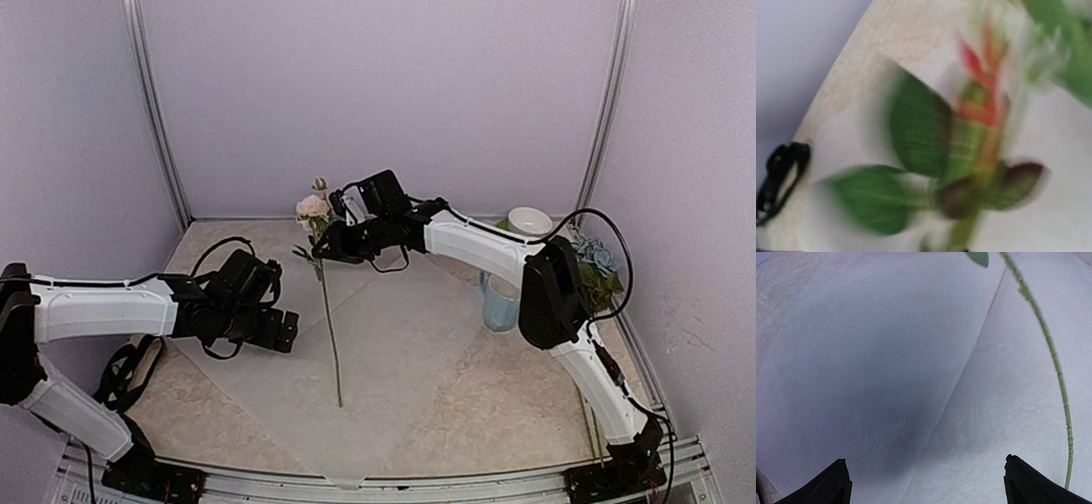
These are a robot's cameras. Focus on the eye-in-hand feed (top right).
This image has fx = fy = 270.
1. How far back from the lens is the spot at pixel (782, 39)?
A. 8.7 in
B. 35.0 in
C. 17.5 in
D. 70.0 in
C
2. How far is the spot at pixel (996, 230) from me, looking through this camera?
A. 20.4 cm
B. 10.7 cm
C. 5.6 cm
A
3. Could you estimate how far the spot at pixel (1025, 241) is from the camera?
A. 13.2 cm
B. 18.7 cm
B
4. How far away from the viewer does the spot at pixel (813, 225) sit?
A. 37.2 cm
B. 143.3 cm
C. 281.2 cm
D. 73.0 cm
A
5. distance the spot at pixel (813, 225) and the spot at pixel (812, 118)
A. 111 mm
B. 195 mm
B
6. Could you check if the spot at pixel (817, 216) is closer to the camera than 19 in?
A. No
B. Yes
B
